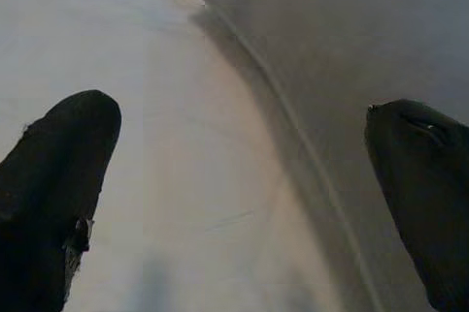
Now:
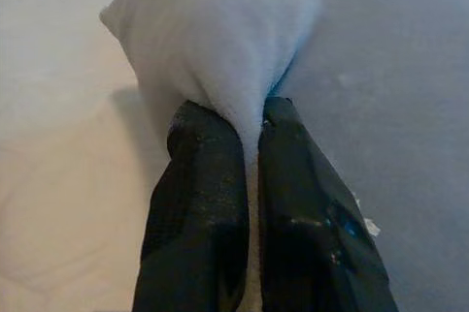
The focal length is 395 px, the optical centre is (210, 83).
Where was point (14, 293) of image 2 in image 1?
out of view
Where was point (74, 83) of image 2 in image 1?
out of view
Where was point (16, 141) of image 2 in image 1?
out of view
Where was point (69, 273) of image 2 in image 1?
out of view
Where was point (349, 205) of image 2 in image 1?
on the gripper
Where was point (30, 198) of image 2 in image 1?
out of view
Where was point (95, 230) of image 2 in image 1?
out of view
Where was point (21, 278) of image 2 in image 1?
out of view
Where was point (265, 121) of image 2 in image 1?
on the gripper
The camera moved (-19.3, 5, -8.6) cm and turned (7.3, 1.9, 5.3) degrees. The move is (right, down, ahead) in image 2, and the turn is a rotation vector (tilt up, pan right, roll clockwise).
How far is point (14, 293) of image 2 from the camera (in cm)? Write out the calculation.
Match in image 1: out of view, so can't triangulate
Depth by eye ~ 28.0 cm
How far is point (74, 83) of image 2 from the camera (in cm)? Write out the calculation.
Match in image 1: out of view, so can't triangulate
Depth by eye ~ 44.3 cm
